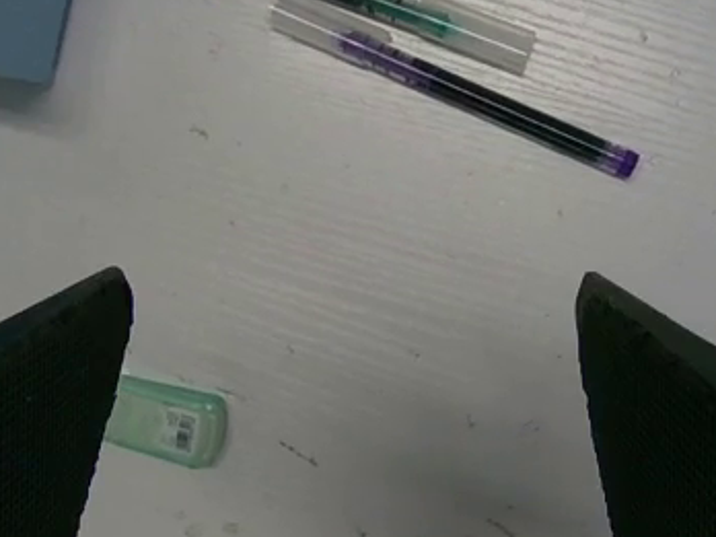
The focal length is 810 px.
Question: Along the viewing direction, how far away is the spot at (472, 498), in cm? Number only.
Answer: 29.4

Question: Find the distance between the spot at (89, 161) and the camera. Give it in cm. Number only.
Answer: 31.3

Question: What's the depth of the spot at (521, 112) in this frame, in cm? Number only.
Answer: 27.1

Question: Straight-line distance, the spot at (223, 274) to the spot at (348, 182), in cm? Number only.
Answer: 5.9

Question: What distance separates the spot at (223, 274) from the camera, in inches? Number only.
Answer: 12.1

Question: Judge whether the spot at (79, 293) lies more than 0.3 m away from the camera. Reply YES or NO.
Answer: NO

